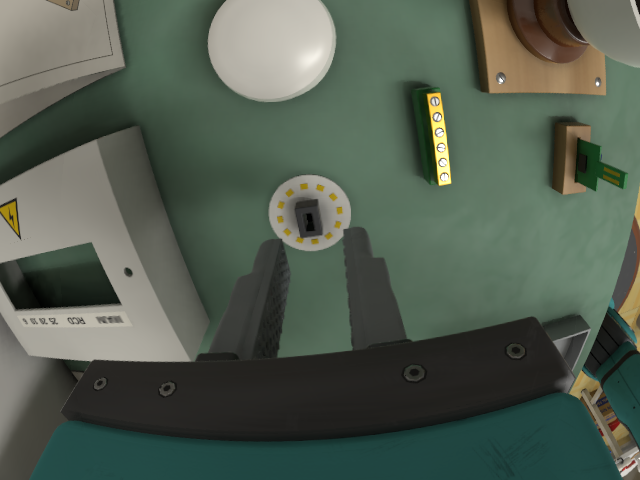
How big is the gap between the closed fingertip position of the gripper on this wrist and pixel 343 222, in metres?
0.06

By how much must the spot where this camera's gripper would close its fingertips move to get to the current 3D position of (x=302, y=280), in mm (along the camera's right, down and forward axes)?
(-11, 23, 81)

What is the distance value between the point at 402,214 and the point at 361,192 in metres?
0.03

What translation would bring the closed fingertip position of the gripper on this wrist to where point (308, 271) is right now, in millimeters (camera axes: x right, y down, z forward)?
(-6, 16, 77)

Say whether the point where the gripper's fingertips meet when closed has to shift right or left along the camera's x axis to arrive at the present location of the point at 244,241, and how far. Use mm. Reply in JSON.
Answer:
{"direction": "left", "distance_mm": 49}

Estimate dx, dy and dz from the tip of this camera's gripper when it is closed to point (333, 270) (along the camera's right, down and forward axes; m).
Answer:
(0.011, 0.016, 0.076)

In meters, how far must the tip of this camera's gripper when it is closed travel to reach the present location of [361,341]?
0.07

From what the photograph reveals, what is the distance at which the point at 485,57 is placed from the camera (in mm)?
151

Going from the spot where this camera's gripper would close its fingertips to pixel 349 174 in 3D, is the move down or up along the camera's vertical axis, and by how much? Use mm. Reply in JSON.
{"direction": "up", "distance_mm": 45}

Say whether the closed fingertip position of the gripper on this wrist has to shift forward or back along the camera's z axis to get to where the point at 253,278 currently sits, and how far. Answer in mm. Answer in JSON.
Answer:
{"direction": "back", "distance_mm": 33}

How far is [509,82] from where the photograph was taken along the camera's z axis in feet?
0.51

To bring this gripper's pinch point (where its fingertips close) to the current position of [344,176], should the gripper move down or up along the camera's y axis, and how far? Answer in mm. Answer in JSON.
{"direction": "up", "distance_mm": 44}

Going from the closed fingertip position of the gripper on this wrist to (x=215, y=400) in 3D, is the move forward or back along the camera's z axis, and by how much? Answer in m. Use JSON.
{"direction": "back", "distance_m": 0.096}

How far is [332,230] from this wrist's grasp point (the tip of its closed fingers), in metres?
0.06

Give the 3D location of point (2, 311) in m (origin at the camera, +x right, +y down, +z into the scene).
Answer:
(-0.300, 0.068, 0.206)

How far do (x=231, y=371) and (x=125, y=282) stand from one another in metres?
0.16

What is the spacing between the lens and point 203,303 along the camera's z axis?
0.807 feet

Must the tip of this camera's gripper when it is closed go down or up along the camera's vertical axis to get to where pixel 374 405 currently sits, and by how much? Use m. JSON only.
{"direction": "down", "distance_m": 0.023}

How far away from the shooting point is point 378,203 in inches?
8.11

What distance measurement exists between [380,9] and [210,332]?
10.40 inches
